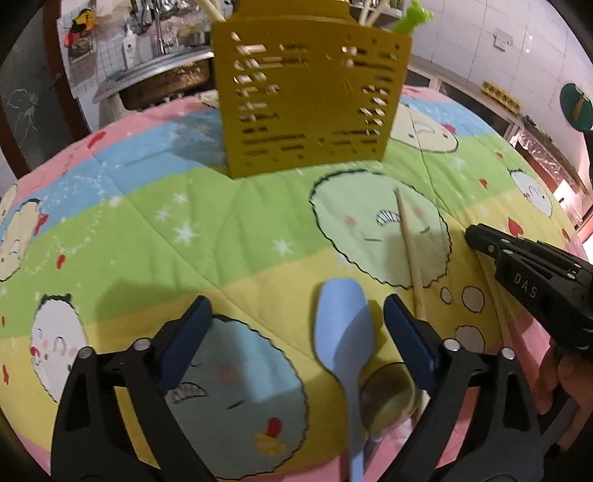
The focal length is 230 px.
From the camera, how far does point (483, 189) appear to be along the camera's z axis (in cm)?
19.1

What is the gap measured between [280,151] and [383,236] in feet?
0.342

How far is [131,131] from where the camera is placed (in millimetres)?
227

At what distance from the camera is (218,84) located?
0.120m

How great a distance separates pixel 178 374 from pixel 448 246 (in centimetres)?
19.3

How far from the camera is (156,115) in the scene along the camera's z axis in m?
0.249

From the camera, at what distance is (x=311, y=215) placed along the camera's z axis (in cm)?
15.9

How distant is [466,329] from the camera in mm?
115

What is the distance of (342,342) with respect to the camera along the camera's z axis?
0.109 meters

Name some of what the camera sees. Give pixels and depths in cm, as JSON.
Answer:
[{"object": "light blue spoon", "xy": [342, 326], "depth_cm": 11.3}, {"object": "metal spoon", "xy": [387, 400], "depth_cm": 9.2}, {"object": "sink", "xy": [159, 71], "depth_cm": 57.6}, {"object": "yellow slotted utensil holder", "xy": [311, 96], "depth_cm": 14.6}]

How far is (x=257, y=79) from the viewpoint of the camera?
0.408 feet

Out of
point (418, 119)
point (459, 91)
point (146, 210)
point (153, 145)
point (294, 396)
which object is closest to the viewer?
point (294, 396)

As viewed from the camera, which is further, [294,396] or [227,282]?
[227,282]

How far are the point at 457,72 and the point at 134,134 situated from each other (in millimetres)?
2005

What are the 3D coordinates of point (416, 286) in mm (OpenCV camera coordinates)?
(78, 32, 132)

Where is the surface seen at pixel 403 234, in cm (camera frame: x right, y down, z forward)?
(7.9, -0.1, 15.6)

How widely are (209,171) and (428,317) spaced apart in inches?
8.04

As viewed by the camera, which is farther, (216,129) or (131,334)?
(216,129)
